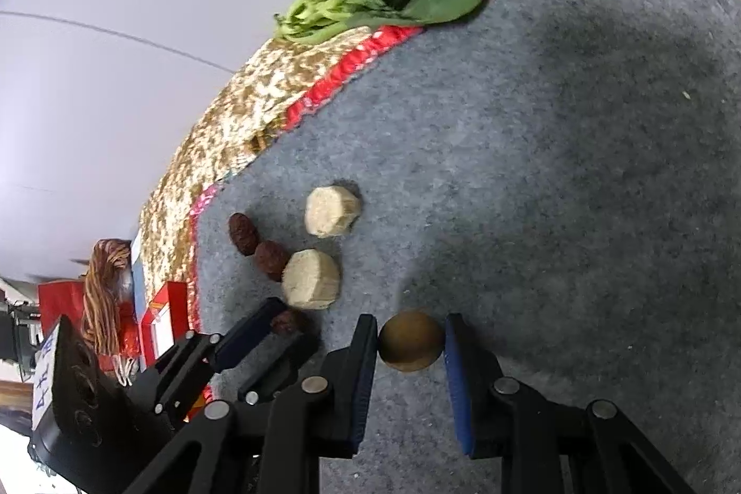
Edge to edge, how wide is the small round brown fruit near (412,342) in inches?
1.0 inches
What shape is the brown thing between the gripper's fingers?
Round, like a ball
How far does the small round brown fruit near (412,342) lie from the point of view of this shot in inches?
4.6 inches
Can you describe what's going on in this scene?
A black gripper is closing around a brown item over a grey, felt-like surface. Nearby are some pale chunks and wrinkled dark red pieces, with a leafy green vegetable at the top. Shiny gold fabric with red trim runs along the edge, and assorted clutter sits off to the left.
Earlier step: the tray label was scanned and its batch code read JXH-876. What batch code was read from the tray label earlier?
JXH-876
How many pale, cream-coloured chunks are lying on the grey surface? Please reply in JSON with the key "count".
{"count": 2}
